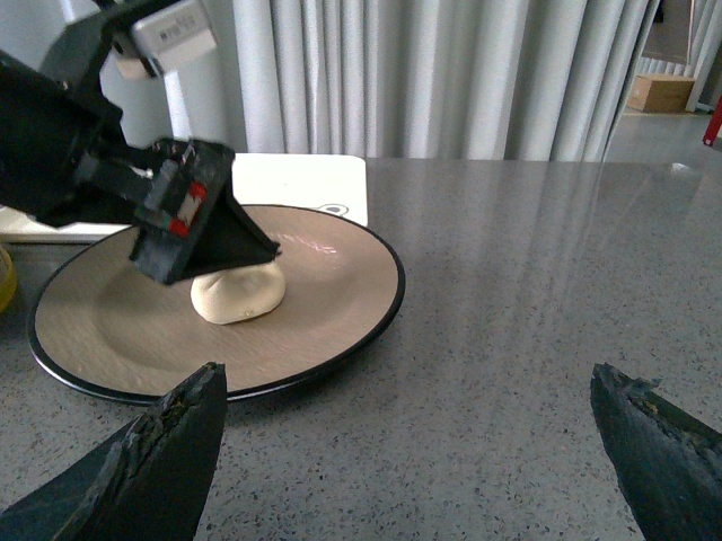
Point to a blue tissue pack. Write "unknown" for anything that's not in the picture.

unknown

Of point (207, 209) and point (295, 68), which sits deeper in the scene?

point (295, 68)

If I drew a straight line from point (14, 414) to point (106, 397), how long would it be, in centimetres? Leave out the unit.

10

